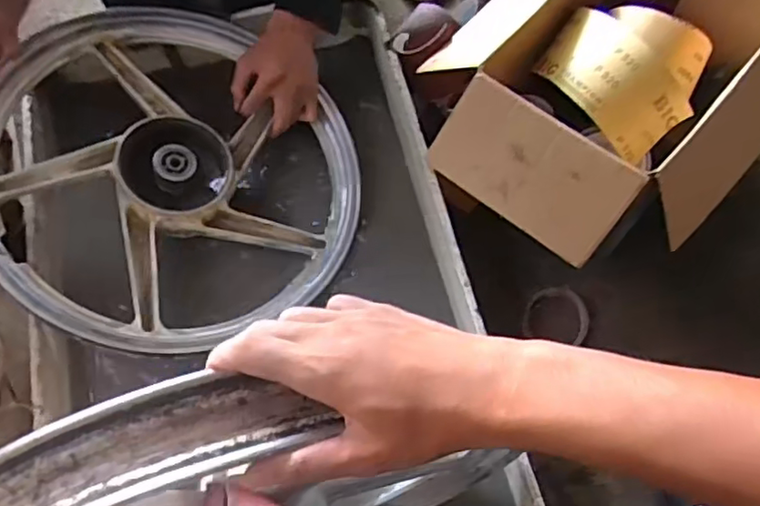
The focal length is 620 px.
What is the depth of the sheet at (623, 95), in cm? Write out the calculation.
Endpoints: (577, 10), (688, 119)
Actual span ≈ 18.5 cm
Span in the image = √((688 - 577)² + (119 - 10)²) = 156 px
Distance from the camera = focal length × actual span / span in the image = 620 × 18.5 / 156 = 73.5 cm
